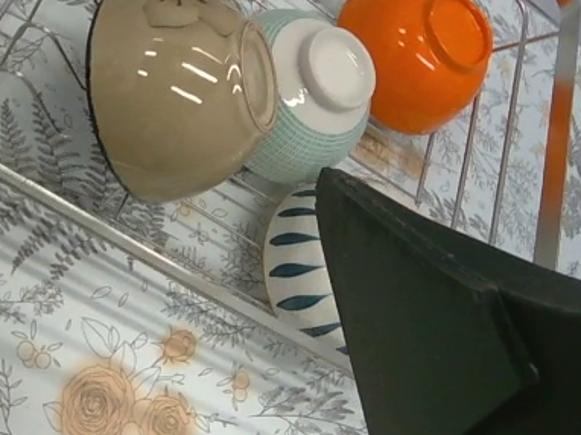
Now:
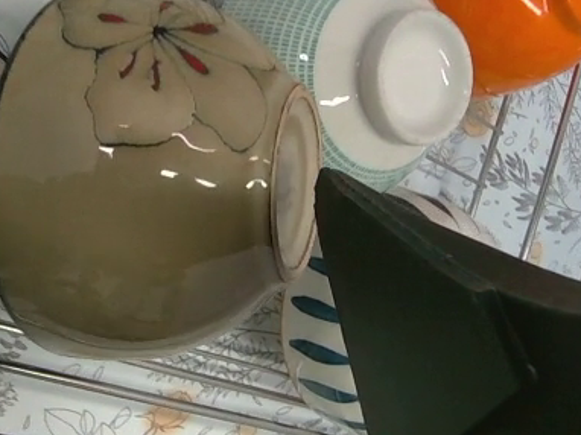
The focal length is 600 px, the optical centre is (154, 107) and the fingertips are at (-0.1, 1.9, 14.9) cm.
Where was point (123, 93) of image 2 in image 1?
[163, 7]
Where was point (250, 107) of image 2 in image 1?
[228, 18]
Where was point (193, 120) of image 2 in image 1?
[198, 19]
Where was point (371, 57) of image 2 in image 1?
[305, 53]
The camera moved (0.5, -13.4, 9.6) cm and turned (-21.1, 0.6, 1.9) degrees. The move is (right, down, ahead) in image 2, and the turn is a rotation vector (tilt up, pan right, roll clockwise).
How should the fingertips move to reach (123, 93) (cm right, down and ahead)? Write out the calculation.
In image 1: (163, 7)
Lens distortion: small
Without the rotation = (163, 7) rotated by (21.1, -0.6, -1.9) degrees = (150, -247)
Disparity in y = -247 - 93 = -340 px
Pixels from centre = -247 - 107 = -354 px
Depth = (focal length * move down - pixels from centre * move ahead) / disparity = (600 * (-13.4) - (-354) * 9.6) / (-340) = (-8040 - (-3398.4)) / (-340) = -4641.6 / (-340) = 13.7 cm
Right of the camera = (x - centre x) * depth / focal length = (123 - 154) * 13.7 / 600 = -0.7 cm
Down from the camera = (y - centre y) * depth / focal length = (93 - 107) * 13.7 / 600 = -0.3 cm
Offset = (right, down, depth) - fingertips = (-0.7, -0.3, 13.7) - (-0.1, 1.9, 14.9) = (-0.6, -2.2, -1.2) cm
Between the fingers? no
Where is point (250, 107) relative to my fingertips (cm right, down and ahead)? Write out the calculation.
In image 1: (228, 18)
Lens distortion: small
Without the rotation = (228, 18) rotated by (21.1, -0.6, -1.9) degrees = (224, -235)
Disparity in y = -235 - 107 = -342 px
Pixels from centre = -235 - 107 = -342 px
Depth = (focal length * move down - pixels from centre * move ahead) / disparity = (600 * (-13.4) - (-342) * 9.6) / (-342) = (-8040 - (-3283.2)) / (-342) = -4756.8 / (-342) = 13.9 cm
Right of the camera = (x - centre x) * depth / focal length = (250 - 154) * 13.9 / 600 = 2.2 cm
Down from the camera = (y - centre y) * depth / focal length = (107 - 107) * 13.9 / 600 = 0.0 cm
Offset = (right, down, depth) - fingertips = (2.2, 0.0, 13.9) - (-0.1, 1.9, 14.9) = (2.3, -1.9, -1.0) cm
Between the fingers? no
